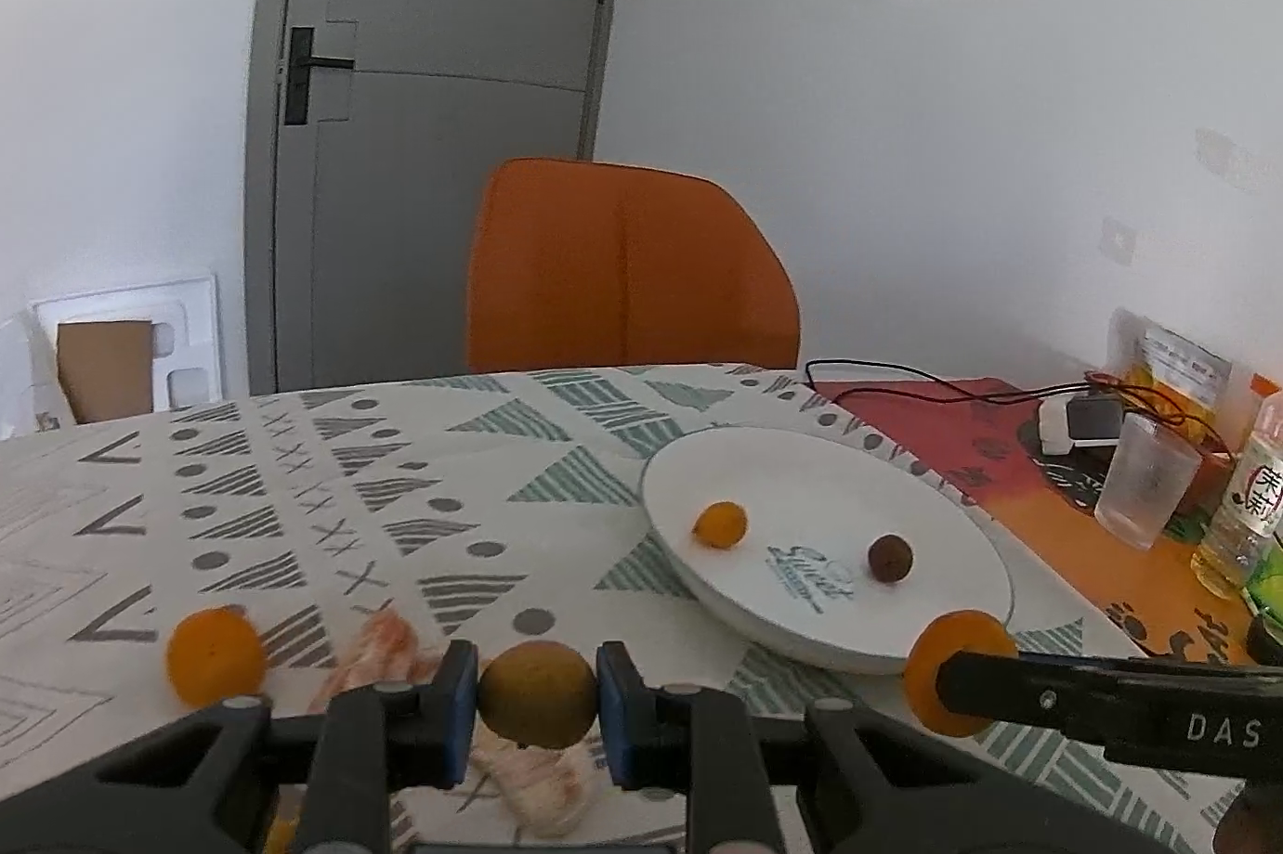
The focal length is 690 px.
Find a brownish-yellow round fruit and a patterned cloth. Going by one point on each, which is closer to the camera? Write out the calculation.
Brownish-yellow round fruit: at (539, 689), depth ≈ 12.9 cm
Patterned cloth: at (2, 652), depth ≈ 22.8 cm
Compare the depths: 12.9 < 22.8
Closer to the camera: brownish-yellow round fruit
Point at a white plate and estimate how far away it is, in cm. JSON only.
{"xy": [797, 588], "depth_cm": 33.5}
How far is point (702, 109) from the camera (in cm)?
128.9
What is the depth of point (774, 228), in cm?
119.3
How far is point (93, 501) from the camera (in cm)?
33.1
